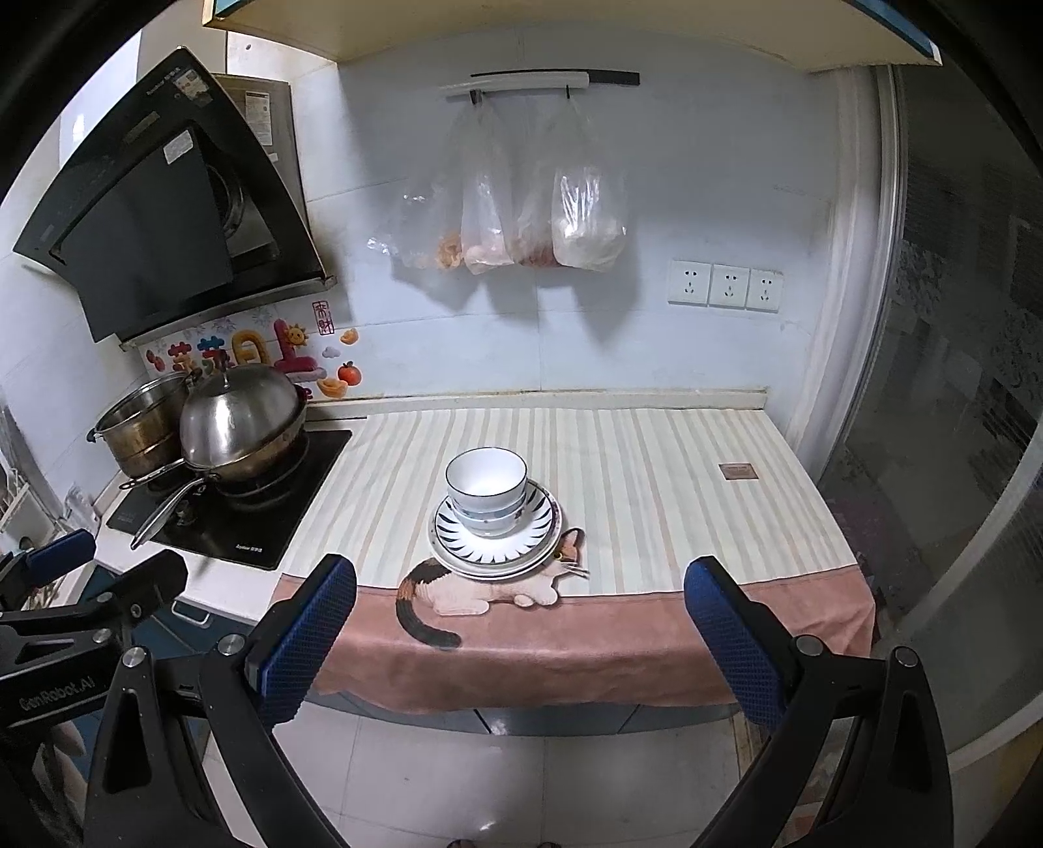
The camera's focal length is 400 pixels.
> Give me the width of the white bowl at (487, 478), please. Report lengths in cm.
Roughly 11.4 centimetres.
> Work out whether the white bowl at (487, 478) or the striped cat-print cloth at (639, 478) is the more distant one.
The striped cat-print cloth is further.
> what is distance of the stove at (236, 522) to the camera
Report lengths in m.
Estimated at 0.674 metres.
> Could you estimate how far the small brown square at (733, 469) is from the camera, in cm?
72.1 centimetres, roughly.
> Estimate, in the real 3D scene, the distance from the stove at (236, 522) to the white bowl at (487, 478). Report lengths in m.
About 0.558 metres, straight-line.
